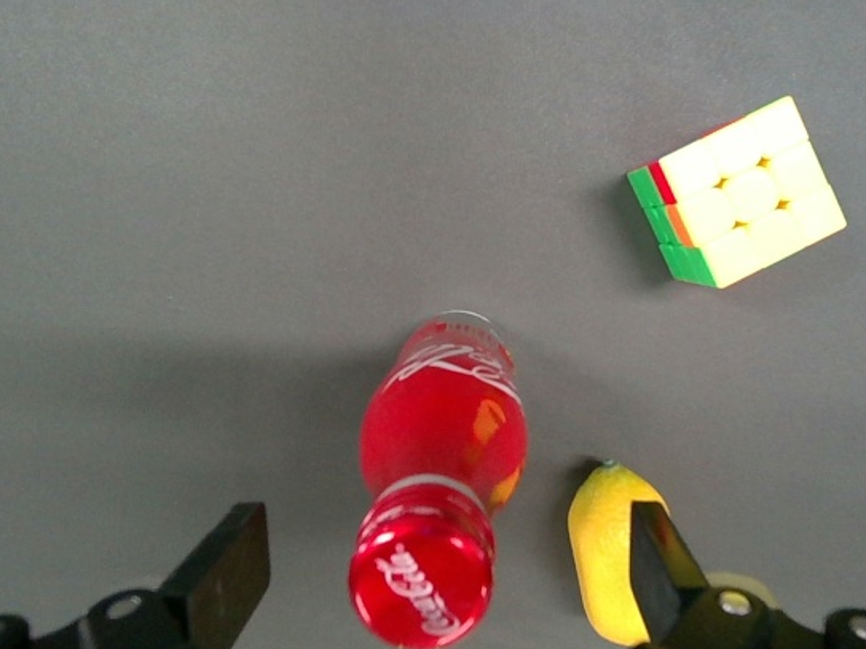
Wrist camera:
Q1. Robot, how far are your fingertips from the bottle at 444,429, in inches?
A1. 0.8 in.

